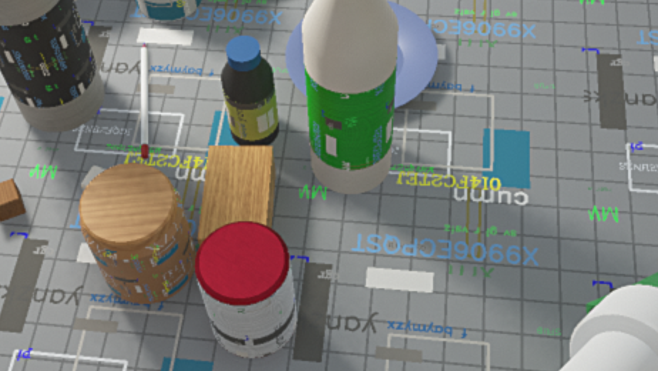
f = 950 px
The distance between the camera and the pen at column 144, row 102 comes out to 94.1cm.
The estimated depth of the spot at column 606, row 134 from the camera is 91.4cm.
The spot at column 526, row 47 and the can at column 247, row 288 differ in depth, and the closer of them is the can at column 247, row 288.
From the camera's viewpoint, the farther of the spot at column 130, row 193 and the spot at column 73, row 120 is the spot at column 73, row 120.
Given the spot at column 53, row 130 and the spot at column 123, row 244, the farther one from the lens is the spot at column 53, row 130.
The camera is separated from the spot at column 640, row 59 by 96.3cm.
